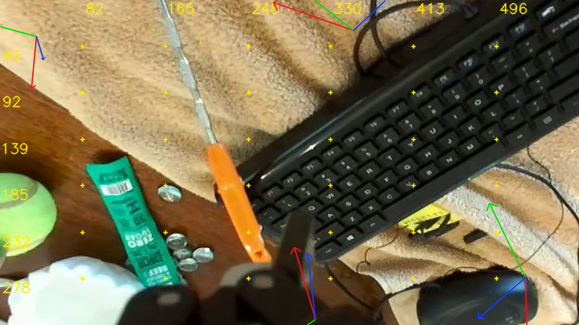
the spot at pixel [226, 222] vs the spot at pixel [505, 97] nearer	The spot at pixel [505, 97]
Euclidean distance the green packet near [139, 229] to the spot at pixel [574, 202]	16 in
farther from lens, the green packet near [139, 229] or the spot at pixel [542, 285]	The spot at pixel [542, 285]
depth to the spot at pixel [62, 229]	19 in
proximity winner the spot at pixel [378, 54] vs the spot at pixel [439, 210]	The spot at pixel [378, 54]
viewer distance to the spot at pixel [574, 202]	19 in
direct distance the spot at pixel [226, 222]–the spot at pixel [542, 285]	14 in
